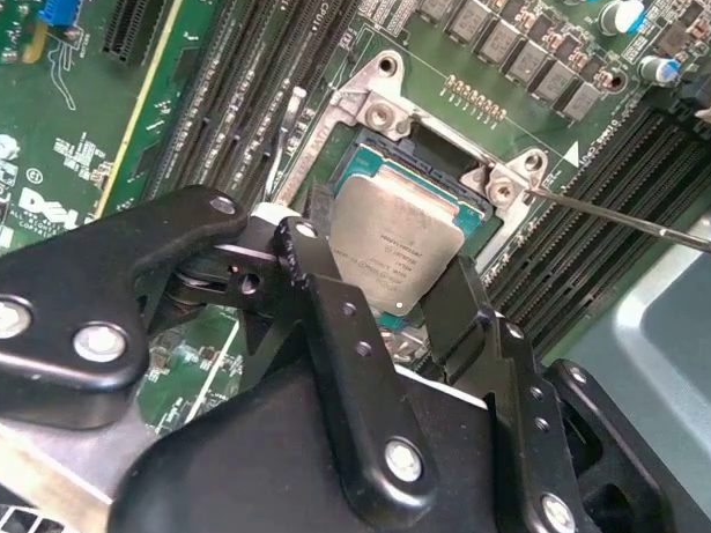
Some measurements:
what is distance of the surface at (60, 90) to the camera
Measure in mm. Number only.
140
Which of the surface at (38, 288) and the surface at (115, 124) is the camera farther from?
surface at (115, 124)
Say how far the surface at (710, 212) is from the surface at (60, 90). Measure in mm. Number only.
220
How far is the surface at (457, 117) from where the picture was taken? Measure in mm. Number only.
144
distance from the surface at (7, 226) to the surface at (38, 288)? Measure in mm. Number only.
129
